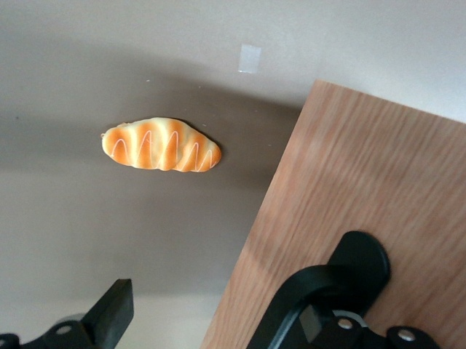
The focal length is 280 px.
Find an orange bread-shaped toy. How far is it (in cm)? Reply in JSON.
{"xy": [162, 145], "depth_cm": 30.9}
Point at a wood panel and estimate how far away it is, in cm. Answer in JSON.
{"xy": [350, 174], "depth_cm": 15.0}
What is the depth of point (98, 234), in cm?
37.5
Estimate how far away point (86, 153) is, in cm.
32.4
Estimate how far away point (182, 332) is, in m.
0.515
